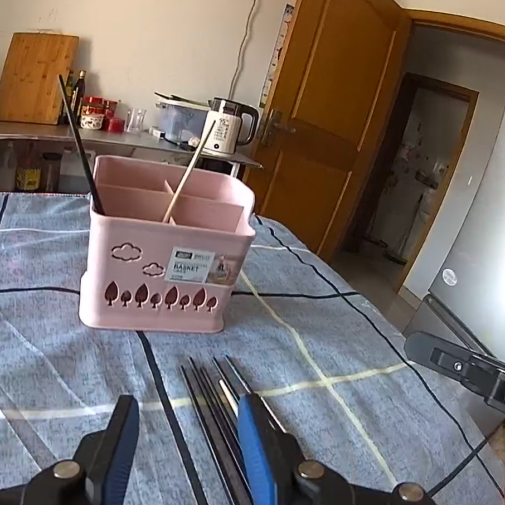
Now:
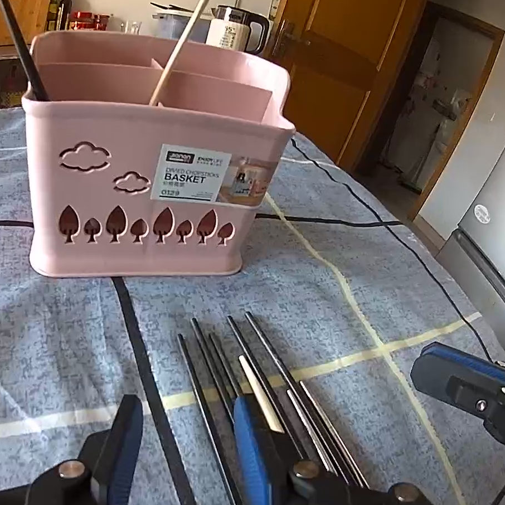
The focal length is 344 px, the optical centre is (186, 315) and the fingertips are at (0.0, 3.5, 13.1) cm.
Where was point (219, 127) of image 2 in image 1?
[208, 236]
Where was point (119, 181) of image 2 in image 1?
[146, 268]
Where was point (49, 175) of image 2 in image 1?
[104, 261]
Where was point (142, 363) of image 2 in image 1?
[157, 381]
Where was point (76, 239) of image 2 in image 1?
[115, 303]
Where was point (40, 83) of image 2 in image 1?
[99, 200]
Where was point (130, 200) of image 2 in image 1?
[151, 281]
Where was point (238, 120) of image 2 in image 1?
[219, 232]
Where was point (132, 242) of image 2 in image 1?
[151, 308]
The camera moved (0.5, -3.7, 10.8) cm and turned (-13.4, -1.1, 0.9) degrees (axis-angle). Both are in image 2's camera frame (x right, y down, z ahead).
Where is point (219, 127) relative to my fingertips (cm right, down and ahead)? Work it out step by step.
Same point in image 1: (208, 236)
Lens distortion: too large to triangulate
Estimated depth ≈ 15.3 cm
Right of the camera ≈ 1.7 cm
Down from the camera ≈ -9.4 cm
From the fingertips = (right, down, depth) − fingertips = (1.7, -9.4, 15.3) − (0.0, 3.5, 13.1) = (1.7, -12.9, 2.2) cm
Between the fingers? no
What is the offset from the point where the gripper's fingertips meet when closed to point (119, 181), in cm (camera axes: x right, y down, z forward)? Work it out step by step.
Same point in image 1: (146, 268)
Lens distortion: too large to triangulate
Estimated depth ≈ 16.8 cm
Right of the camera ≈ -3.5 cm
Down from the camera ≈ -7.0 cm
From the fingertips = (right, down, depth) − fingertips = (-3.5, -7.0, 16.8) − (0.0, 3.5, 13.1) = (-3.5, -10.5, 3.7) cm
Between the fingers? no
